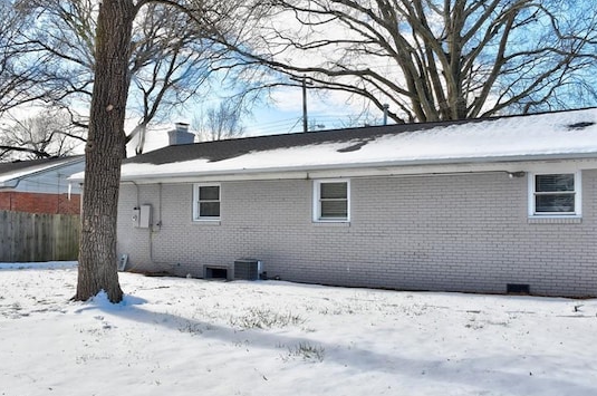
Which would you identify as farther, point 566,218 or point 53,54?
point 53,54

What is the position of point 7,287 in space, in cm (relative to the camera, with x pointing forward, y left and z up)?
(1014, 563, -173)

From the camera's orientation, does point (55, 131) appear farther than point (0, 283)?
Yes

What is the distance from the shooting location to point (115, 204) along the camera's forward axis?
8202 millimetres

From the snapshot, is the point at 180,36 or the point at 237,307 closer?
the point at 237,307

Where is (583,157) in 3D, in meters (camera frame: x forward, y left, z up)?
(8.82, -4.74, 0.67)

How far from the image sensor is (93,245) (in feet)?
26.3

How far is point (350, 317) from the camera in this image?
6.96 meters

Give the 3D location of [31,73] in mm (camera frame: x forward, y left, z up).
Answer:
(29728, 14946, 6996)

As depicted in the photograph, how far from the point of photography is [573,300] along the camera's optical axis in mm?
8745

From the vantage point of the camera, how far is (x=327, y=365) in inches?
185

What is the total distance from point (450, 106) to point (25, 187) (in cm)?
1737

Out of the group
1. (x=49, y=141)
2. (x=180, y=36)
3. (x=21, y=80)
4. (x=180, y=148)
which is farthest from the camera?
(x=49, y=141)

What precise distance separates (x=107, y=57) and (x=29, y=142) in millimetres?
33474

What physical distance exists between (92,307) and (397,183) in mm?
6399

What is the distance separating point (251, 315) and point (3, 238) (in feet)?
39.1

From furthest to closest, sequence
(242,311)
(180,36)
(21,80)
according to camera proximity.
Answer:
1. (21,80)
2. (180,36)
3. (242,311)

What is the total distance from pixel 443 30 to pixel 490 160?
13.9 metres

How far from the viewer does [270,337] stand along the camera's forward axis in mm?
5780

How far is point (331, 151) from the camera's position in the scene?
40.8ft

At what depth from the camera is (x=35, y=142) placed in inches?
1545

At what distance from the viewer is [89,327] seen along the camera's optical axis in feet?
21.0

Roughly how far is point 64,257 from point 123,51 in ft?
36.9
